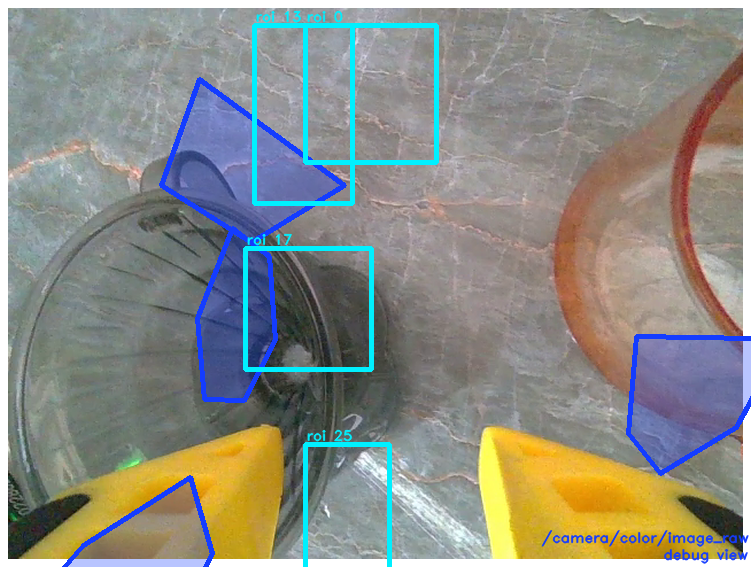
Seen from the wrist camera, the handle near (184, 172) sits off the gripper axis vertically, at four centimetres up.
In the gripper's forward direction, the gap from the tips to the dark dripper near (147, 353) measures six centimetres.
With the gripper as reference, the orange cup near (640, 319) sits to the right.
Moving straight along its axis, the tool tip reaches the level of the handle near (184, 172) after seven centimetres.
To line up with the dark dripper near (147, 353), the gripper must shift left.
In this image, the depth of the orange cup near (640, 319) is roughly sixteen centimetres.
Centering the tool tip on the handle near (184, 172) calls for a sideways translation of six centimetres left.
